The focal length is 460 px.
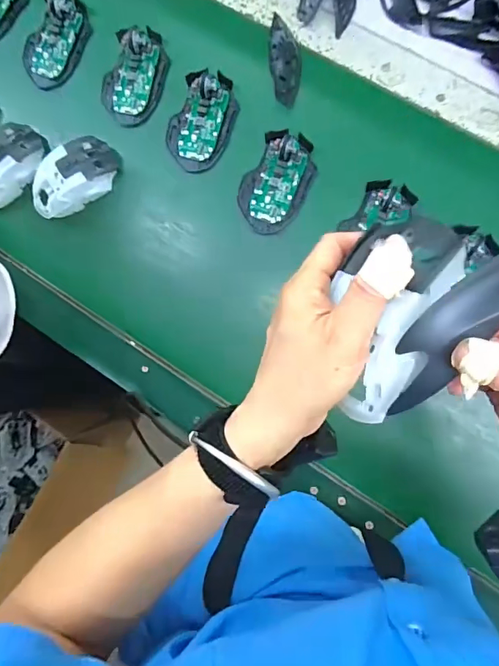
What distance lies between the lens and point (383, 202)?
0.504 meters

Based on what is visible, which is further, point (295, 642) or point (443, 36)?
point (443, 36)

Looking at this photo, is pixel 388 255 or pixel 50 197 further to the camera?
pixel 50 197

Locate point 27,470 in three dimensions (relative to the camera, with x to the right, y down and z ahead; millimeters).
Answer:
(-512, 318, 1065)

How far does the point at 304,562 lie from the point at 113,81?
1.885ft

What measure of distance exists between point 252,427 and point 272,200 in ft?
1.139

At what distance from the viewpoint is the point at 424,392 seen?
0.792ft

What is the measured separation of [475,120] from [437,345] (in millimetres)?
404

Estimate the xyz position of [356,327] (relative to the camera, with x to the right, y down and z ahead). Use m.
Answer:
(0.054, -0.003, 0.233)

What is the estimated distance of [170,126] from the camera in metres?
0.563

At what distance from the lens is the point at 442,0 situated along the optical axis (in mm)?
520

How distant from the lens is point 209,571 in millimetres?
350

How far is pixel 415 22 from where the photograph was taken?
0.525 meters

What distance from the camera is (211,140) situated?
54.8 centimetres

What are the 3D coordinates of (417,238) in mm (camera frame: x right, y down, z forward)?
(89, -50, 246)

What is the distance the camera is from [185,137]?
1.808 ft

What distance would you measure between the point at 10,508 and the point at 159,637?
90.6cm

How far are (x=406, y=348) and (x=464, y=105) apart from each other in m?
0.415

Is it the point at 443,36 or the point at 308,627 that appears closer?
the point at 308,627

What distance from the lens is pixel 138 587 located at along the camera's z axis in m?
0.278

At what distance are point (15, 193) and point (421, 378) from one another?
0.545 meters
